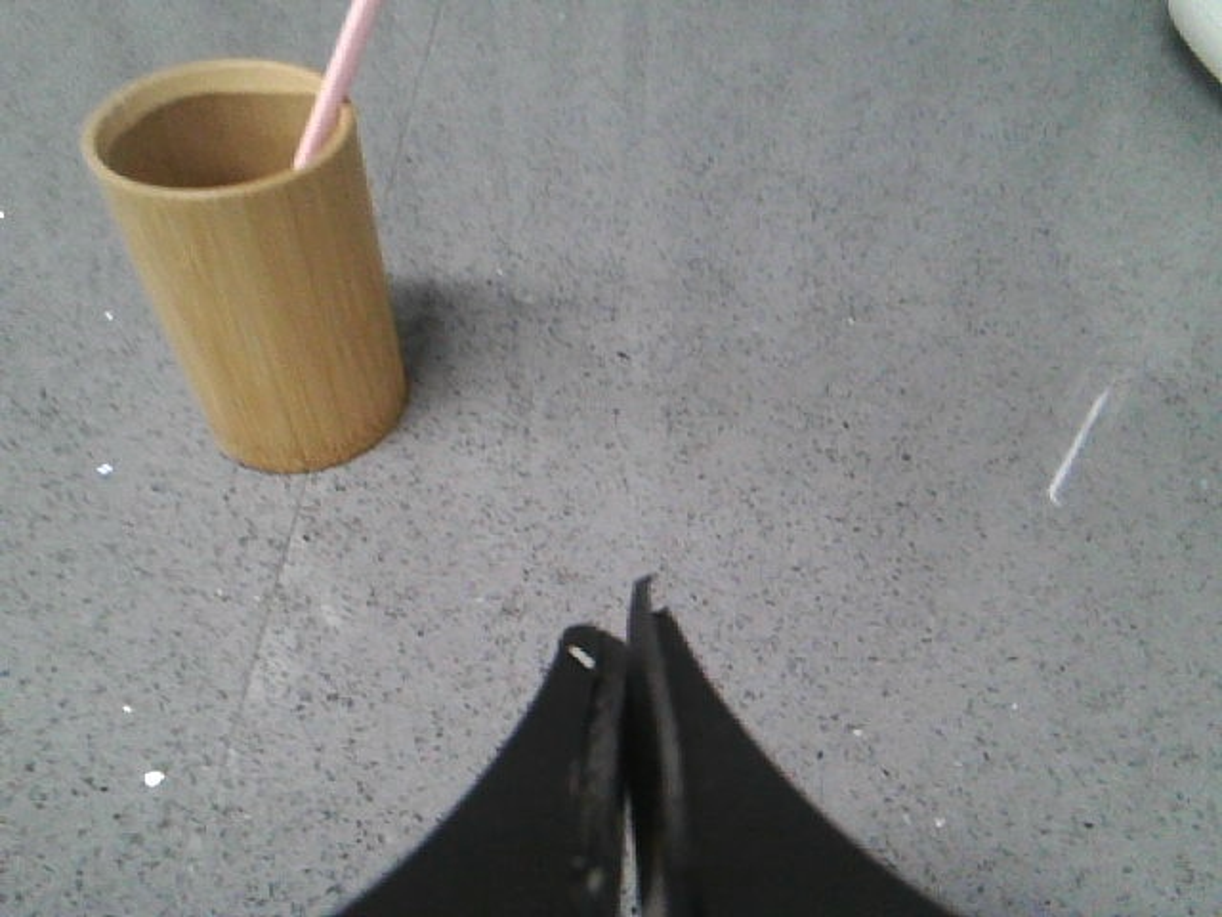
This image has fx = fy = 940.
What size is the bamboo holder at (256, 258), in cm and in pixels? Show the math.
True size ≈ 14.8 cm
Edge pixels: (187, 64), (363, 450)
Size in pixels = √((363 - 187)² + (450 - 64)²) = 424 px
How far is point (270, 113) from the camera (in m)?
0.331
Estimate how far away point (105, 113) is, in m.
0.302
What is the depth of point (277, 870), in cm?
27.7
